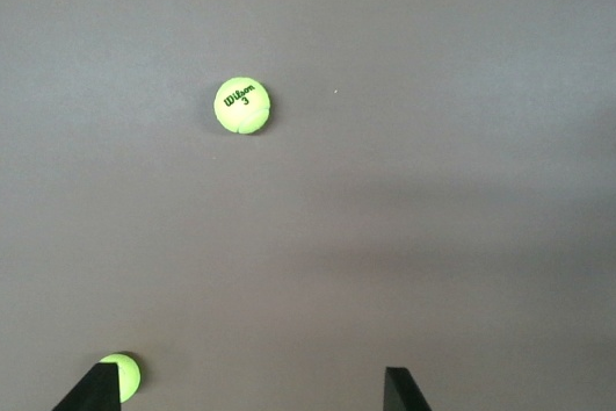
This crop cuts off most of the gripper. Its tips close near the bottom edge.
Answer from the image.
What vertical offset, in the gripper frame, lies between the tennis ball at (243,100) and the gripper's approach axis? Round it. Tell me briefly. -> Should be 7 inches up.
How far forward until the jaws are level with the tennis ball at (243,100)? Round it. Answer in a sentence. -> That'd be 15 inches.
